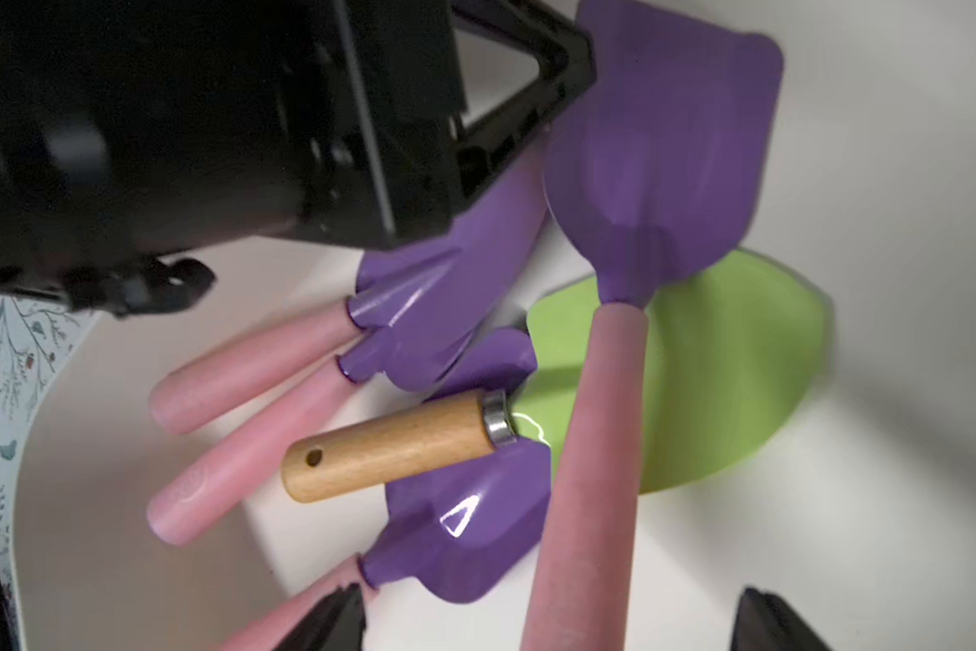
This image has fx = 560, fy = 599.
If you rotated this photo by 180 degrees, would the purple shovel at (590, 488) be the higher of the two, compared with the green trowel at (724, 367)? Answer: yes
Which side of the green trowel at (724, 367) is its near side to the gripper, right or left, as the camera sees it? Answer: left
